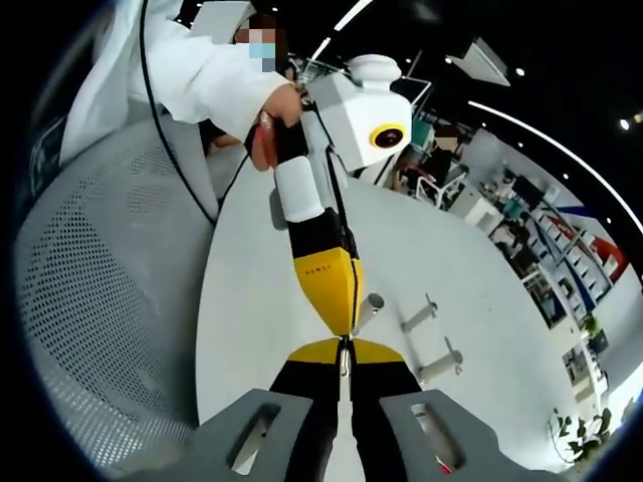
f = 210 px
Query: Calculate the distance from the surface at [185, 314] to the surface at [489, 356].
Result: ~50.7cm
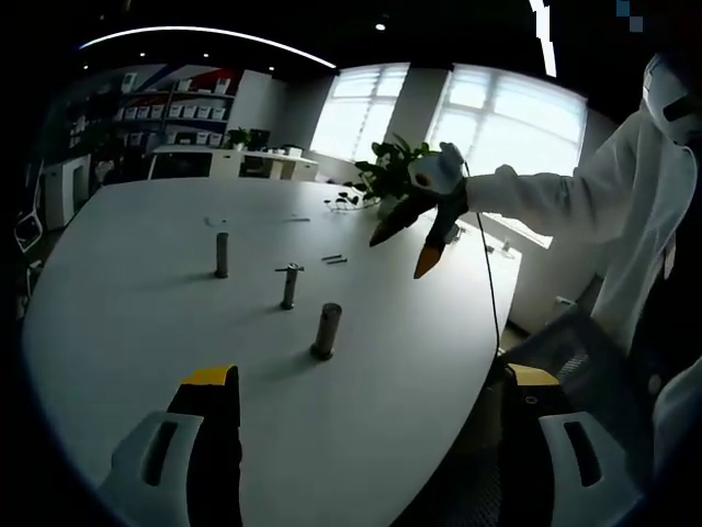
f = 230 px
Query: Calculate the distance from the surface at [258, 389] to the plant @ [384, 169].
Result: ~85.4cm
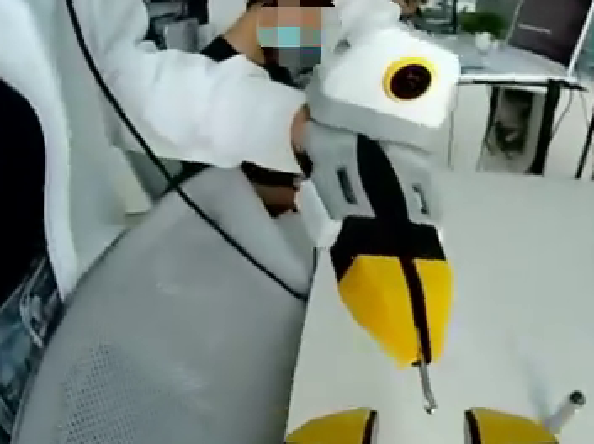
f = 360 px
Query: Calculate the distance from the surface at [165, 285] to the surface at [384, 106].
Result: ~21.7cm
